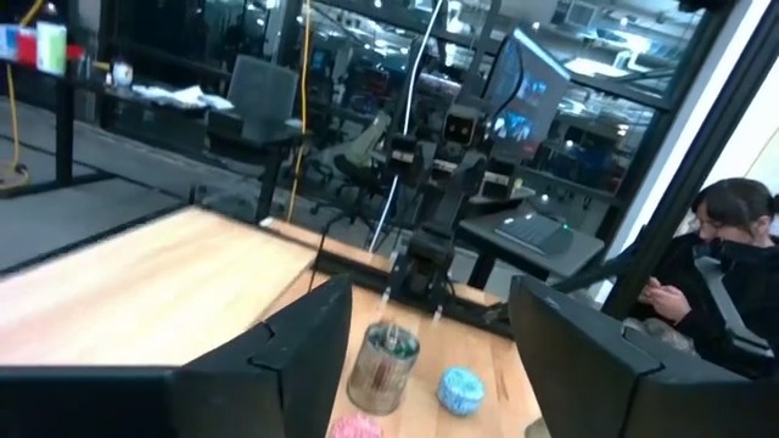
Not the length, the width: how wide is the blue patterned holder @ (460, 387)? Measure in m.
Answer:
0.061m wide.
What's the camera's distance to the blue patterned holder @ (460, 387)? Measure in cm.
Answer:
Somewhere near 54.4cm.
